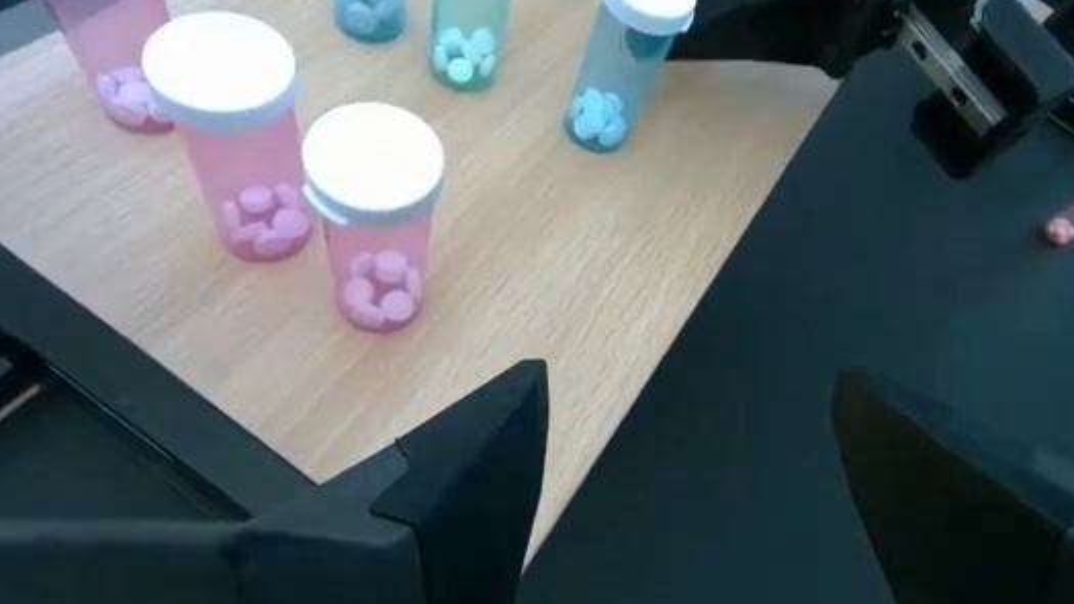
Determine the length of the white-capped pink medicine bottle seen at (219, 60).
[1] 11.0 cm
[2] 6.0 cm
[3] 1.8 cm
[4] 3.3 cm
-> 2
